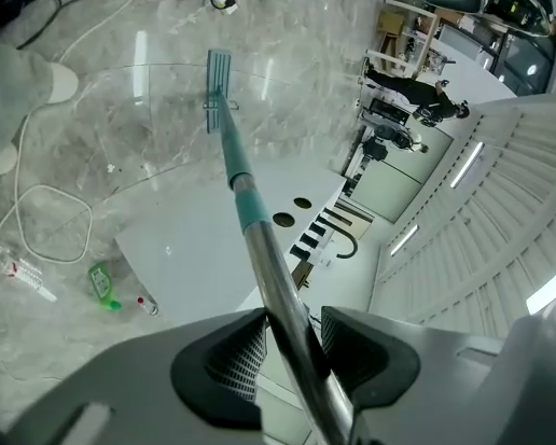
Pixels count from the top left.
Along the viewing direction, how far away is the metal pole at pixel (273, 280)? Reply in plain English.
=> I'd estimate 3.8 inches.
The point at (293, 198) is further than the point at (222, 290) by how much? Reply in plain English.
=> Depth difference is 17.6 inches.
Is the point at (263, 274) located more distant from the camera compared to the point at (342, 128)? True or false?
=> false
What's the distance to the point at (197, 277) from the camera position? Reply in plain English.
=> Depth: 18.9 inches.
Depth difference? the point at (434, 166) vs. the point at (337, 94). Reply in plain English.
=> Around 77.1 inches, I think.
